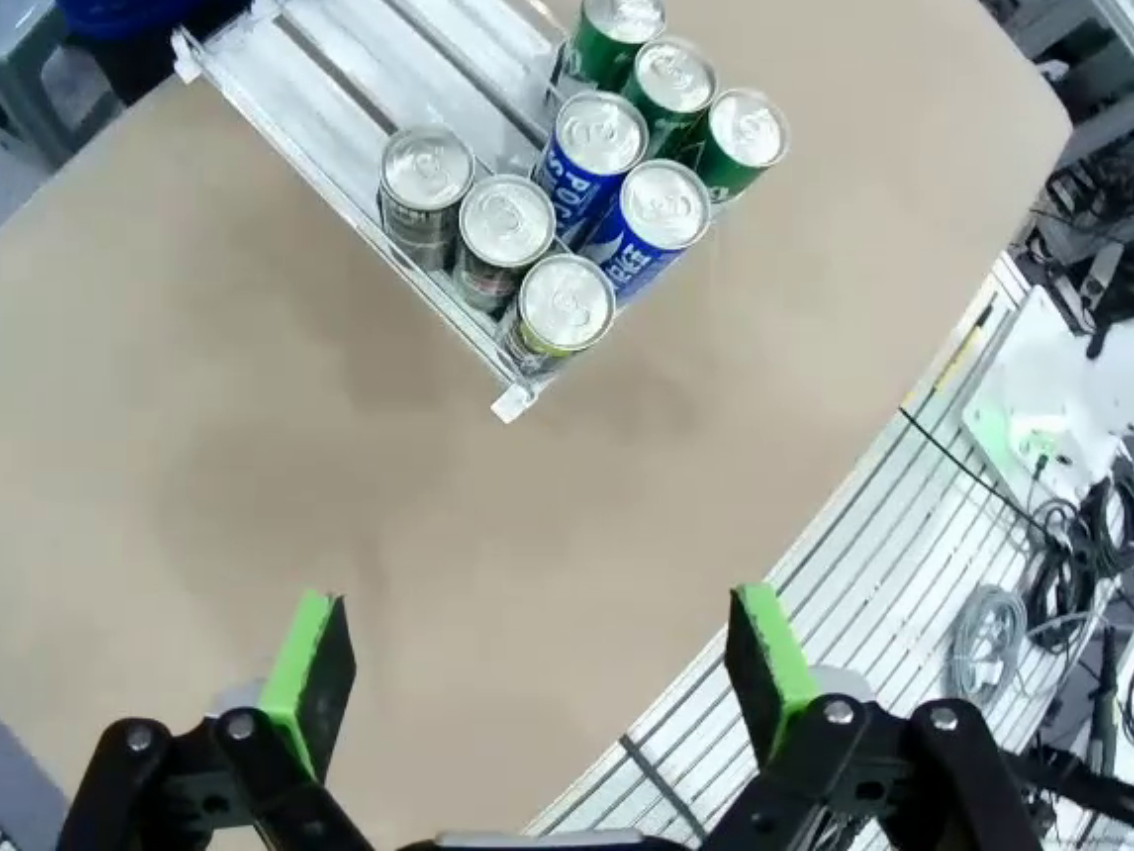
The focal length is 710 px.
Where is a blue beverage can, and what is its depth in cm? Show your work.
Pixel: (598, 143)
Endpoints: (549, 140), (619, 188)
Span in the image = √((619 − 549)² + (188 − 140)²) = 85 px
Real span ≈ 4.6 cm
Depth = focal length × real span ÷ span in the image = 710 × 4.6 ÷ 85 = 38.4 cm
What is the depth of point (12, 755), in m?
1.06
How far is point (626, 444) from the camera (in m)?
0.50
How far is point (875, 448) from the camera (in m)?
0.69
